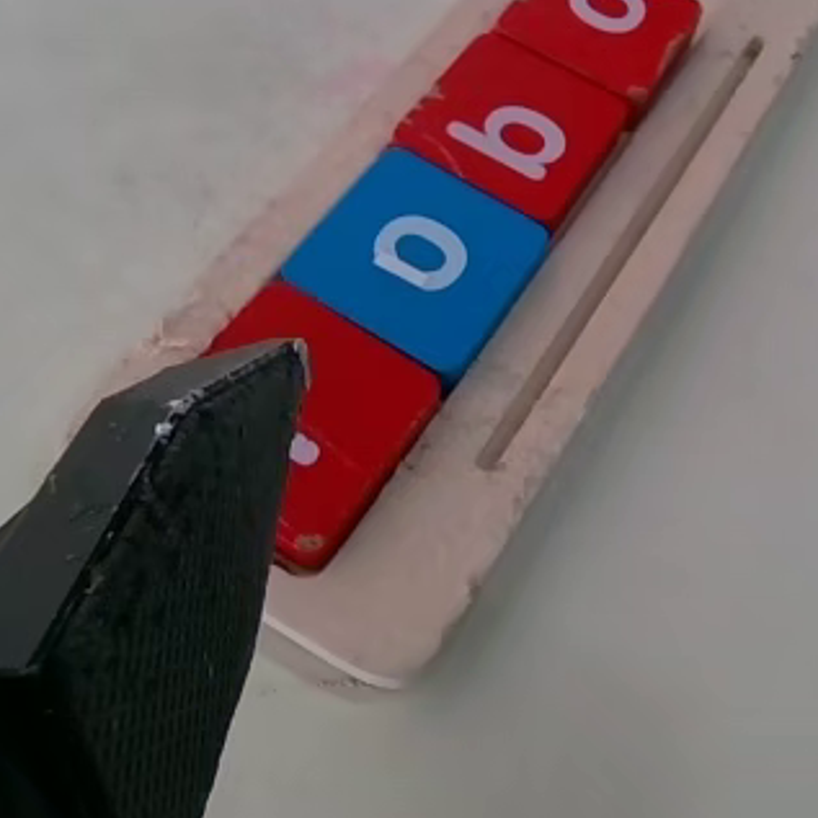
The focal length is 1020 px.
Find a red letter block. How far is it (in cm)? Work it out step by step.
Pixel: (509, 122)
Opposite edges: (438, 82), (595, 170)
Apparent size = √((595 − 438)² + (170 − 82)²) = 180 px
Actual size ≈ 3.1 cm
Distance = focal length × actual size ÷ apparent size = 1020 × 3.1 ÷ 180 = 17.6 cm
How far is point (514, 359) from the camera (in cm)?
15.5
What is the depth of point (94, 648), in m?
0.060
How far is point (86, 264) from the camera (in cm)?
15.7
